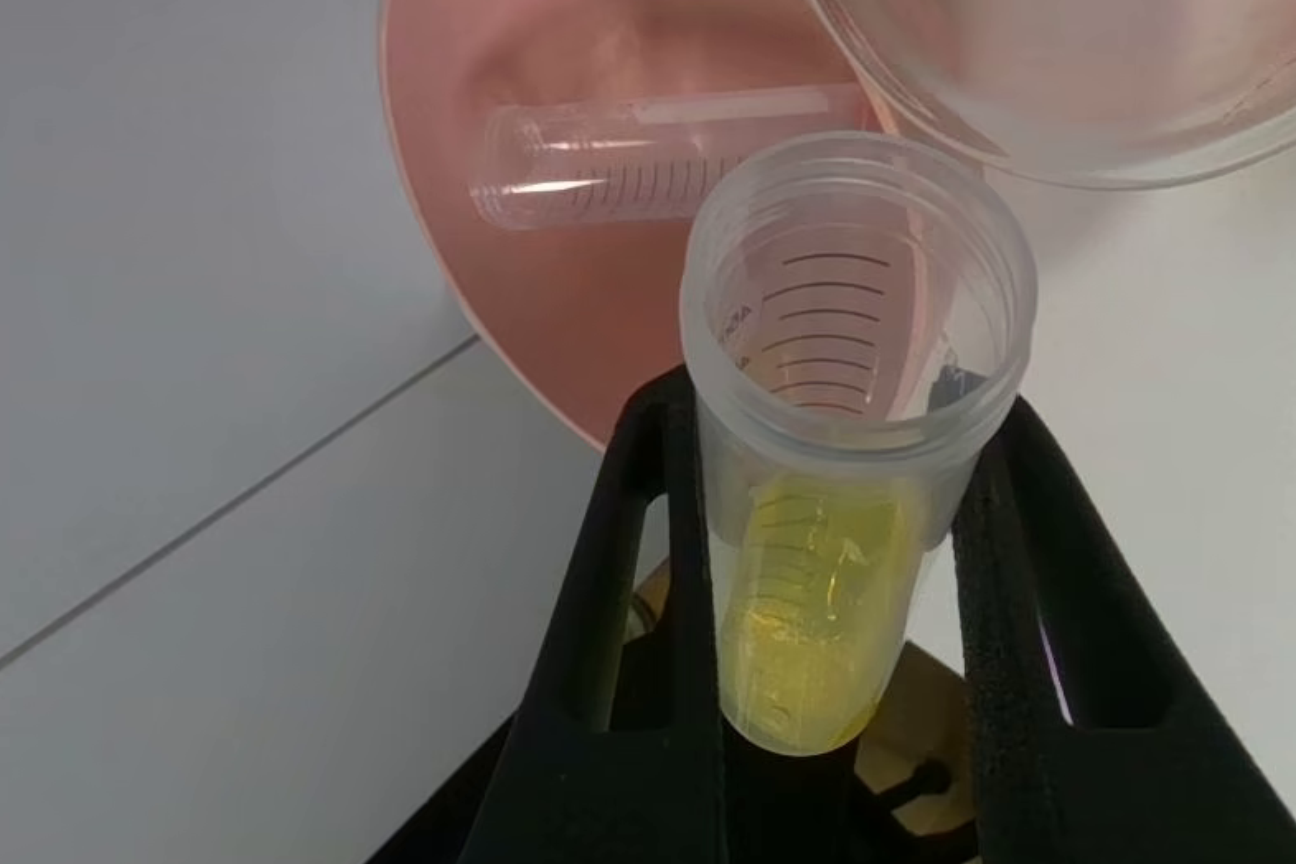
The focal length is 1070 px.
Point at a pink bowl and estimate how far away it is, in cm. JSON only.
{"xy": [566, 300], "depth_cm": 29.5}
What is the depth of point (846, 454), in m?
0.098
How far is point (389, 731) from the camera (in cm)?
60.0
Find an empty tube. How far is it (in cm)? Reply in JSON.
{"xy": [633, 159], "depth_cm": 26.9}
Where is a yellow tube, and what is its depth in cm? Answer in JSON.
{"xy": [831, 511], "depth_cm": 10.6}
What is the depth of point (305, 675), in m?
0.490
